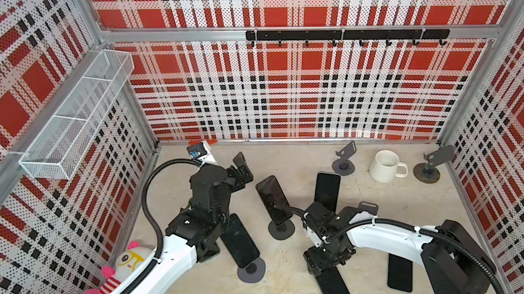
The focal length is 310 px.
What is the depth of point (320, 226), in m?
0.716
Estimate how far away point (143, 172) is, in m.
1.204
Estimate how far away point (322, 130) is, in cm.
126.9
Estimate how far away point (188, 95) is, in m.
1.113
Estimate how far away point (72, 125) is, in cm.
75.0
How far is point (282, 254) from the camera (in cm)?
93.5
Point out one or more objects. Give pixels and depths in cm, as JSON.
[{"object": "black hook rail", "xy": [414, 35], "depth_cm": 89.7}, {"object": "white wire mesh basket", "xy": [56, 152], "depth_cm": 69.4}]
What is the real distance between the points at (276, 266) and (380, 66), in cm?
73.4
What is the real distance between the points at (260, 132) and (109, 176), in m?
0.571
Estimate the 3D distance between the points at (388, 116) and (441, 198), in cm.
37.0
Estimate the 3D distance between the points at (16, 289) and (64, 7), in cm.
68.4
